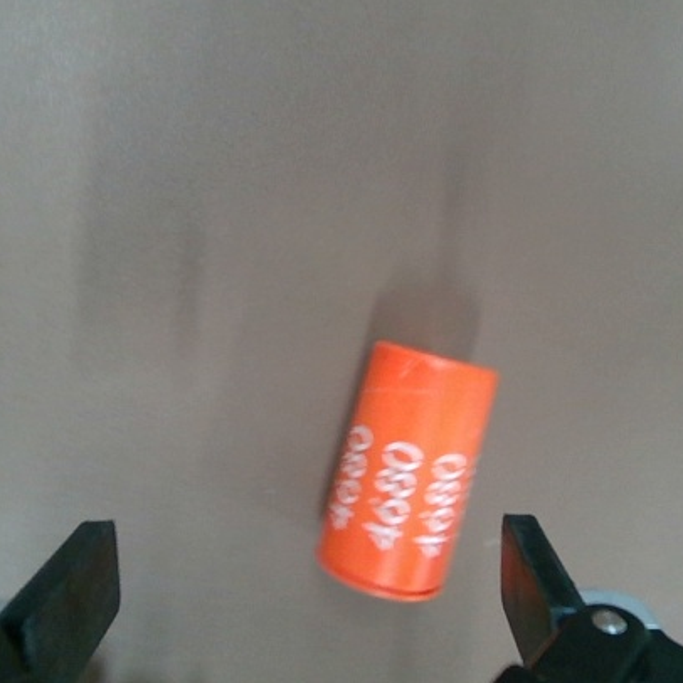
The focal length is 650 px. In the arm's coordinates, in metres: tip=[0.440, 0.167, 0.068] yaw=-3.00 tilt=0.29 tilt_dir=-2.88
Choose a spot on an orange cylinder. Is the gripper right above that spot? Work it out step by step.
Orange cylinder: at (399, 497)
Spot straight below the gripper: (264, 445)
Offset right in the picture ≈ 0.038 m
Offset up in the picture ≈ -0.009 m
Picture right, in the arm's axes = (cos(yaw), sin(yaw)) = (cos(-3.00), sin(-3.00)) = (-0.990, -0.141)
Picture up, in the arm's axes = (-sin(yaw), cos(yaw)) = (0.141, -0.990)
Move = offset right × picture right + offset up × picture up = 0.038 × (-0.990, -0.141) + (-0.009) × (0.141, -0.990) = (-0.039, 0.004) m
New position = tip + move = (0.440, 0.167) + (-0.039, 0.004) = (0.401, 0.171) m
Distance to move = √((-0.039)² + 0.004²) = 0.039 m
Lined up (within 0.02 m)? 0.039 ≥ 0.02, so no
